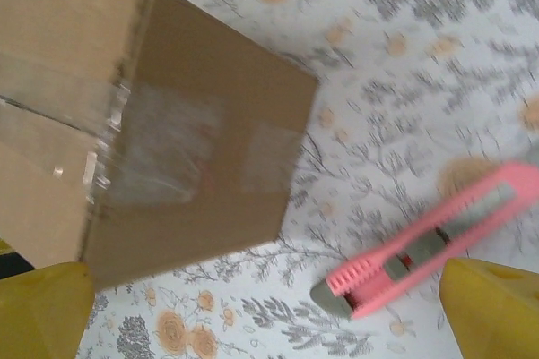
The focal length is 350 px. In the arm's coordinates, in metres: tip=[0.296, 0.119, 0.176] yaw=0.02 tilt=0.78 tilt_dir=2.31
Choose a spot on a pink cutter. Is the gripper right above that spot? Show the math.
Pink cutter: pixel (374, 277)
Where the gripper would land: (400, 221)
Error right in the picture: about -0.016 m
Error up in the picture: about -0.036 m
Picture right, in the arm's axes = (cos(yaw), sin(yaw)) = (cos(0.02), sin(0.02)) = (1.000, 0.020)
Picture up, in the arm's axes = (-sin(yaw), cos(yaw)) = (-0.020, 1.000)
Move = error right * picture right + error up * picture up = -0.016 * (1.000, 0.020) + (-0.036) * (-0.020, 1.000) = (-0.015, -0.036) m
Goal = tip + move = (0.296, 0.119) + (-0.015, -0.036) = (0.281, 0.083) m
Length of the move = sqrt((-0.015)^2 + (-0.036)^2) = 0.039 m
Lined up (within 0.02 m)? 0.039 >= 0.02, so no
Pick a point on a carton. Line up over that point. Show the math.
Carton: pixel (137, 128)
Where the gripper would land: (400, 221)
Error right in the picture: about -0.066 m
Error up in the picture: about 0.048 m
Picture right, in the arm's axes = (cos(yaw), sin(yaw)) = (cos(0.02), sin(0.02)) = (1.000, 0.020)
Picture up, in the arm's axes = (-sin(yaw), cos(yaw)) = (-0.020, 1.000)
Move = error right * picture right + error up * picture up = -0.066 * (1.000, 0.020) + 0.048 * (-0.020, 1.000) = (-0.067, 0.047) m
Goal = tip + move = (0.296, 0.119) + (-0.067, 0.047) = (0.229, 0.166) m
Length of the move = sqrt((-0.067)^2 + 0.047^2) = 0.082 m
Lined up before the move (within 0.02 m)? 0.082 >= 0.02, so no
